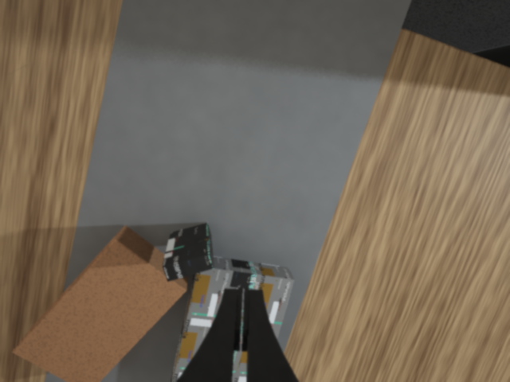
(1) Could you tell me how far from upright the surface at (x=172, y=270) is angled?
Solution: 90°
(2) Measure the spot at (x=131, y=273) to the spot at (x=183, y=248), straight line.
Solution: 1.8 inches
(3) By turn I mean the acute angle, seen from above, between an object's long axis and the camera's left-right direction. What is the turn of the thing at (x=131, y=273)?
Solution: 46°
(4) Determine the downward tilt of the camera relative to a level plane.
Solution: 73°
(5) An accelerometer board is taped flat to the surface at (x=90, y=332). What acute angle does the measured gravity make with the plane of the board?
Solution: 90°
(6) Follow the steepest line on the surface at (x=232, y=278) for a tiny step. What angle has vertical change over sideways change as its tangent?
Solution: 0°
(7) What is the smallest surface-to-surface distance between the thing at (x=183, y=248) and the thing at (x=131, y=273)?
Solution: 0.5 inches
